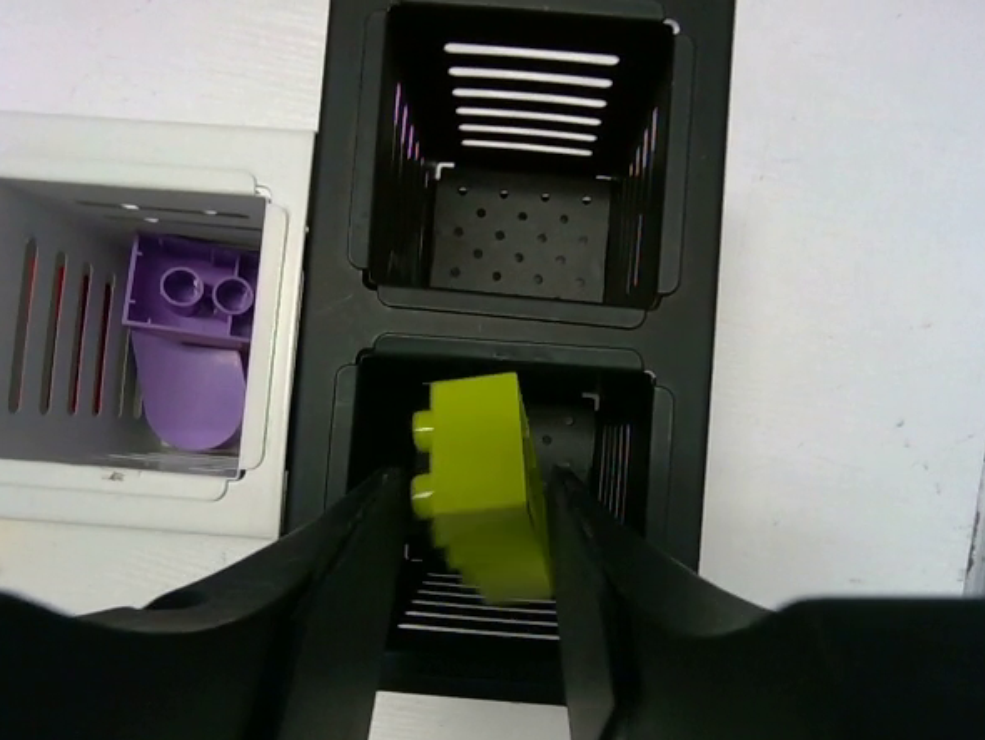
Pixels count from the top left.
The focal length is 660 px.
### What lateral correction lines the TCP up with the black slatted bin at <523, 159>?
About 0.013m to the right, I think.

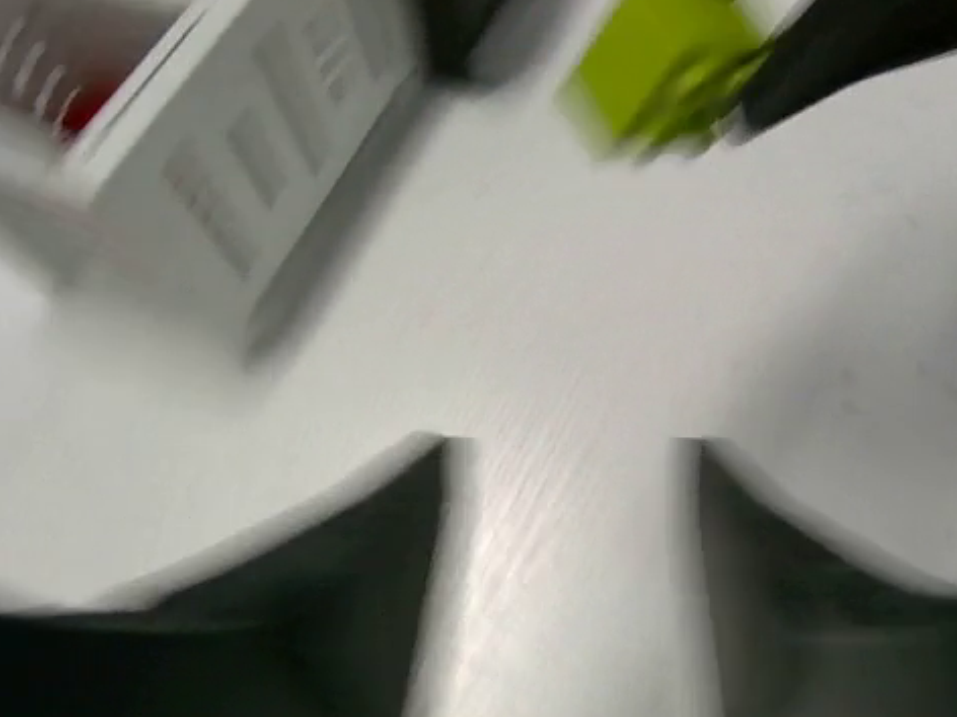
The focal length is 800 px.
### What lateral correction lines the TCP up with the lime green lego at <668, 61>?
About 0.019m to the right, I think.

